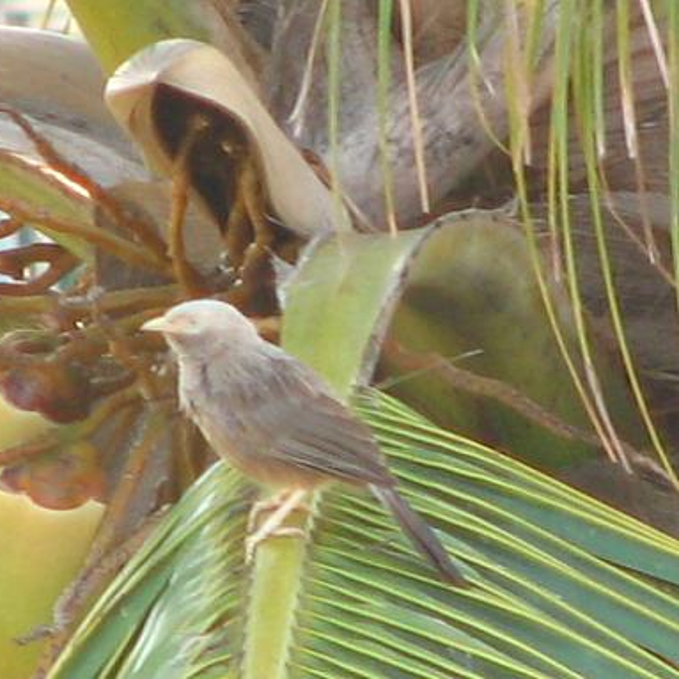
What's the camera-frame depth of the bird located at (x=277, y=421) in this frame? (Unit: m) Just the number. 1.625
